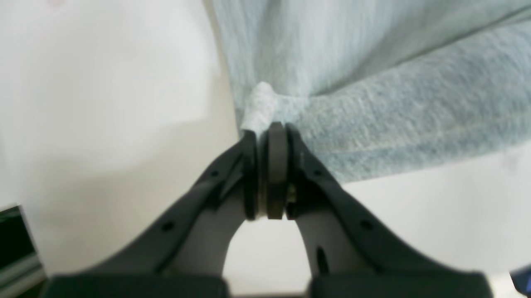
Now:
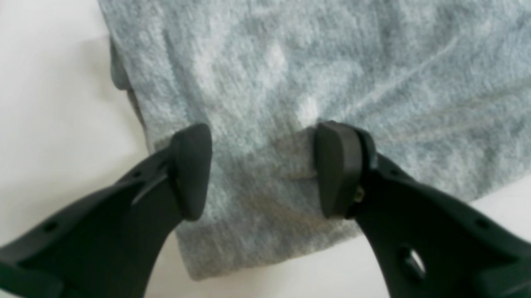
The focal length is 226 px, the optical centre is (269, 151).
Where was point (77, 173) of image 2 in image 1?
[147, 90]
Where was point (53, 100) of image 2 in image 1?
[137, 42]
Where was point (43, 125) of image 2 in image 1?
[129, 57]
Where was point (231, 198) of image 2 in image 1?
[235, 108]
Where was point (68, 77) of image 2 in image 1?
[147, 27]
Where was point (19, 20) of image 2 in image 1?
out of view
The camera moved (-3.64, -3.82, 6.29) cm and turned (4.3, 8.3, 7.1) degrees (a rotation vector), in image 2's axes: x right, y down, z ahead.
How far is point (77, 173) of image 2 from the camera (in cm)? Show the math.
Same point in image 1: (147, 90)
Lens distortion: small
Corrected for the turn = (147, 90) rotated by (-4.3, -8.3, -7.1) degrees = (97, 122)
Disparity in y = 122 - 173 = -51 px
Pixels from centre = 122 - 151 = -29 px
Depth = (focal length * move down - pixels from centre * move ahead) / disparity = (226 * (-3.82) - (-29) * 6.29) / (-51) = (-863.32 - (-182.41)) / (-51) = -680.91 / (-51) = 13.4 cm
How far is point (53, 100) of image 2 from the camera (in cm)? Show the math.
Same point in image 1: (137, 42)
Lens distortion: small
Corrected for the turn = (137, 42) rotated by (-4.3, -8.3, -7.1) degrees = (81, 72)
Disparity in x = 81 - 53 = 28 px
Pixels from centre = 81 - 269 = -188 px
Depth = (focal length * move right - pixels from centre * move ahead) / disparity = (226 * (-3.64) - (-188) * 6.29) / 28 = (-822.64 - (-1182.52)) / 28 = 359.88 / 28 = 12.9 cm
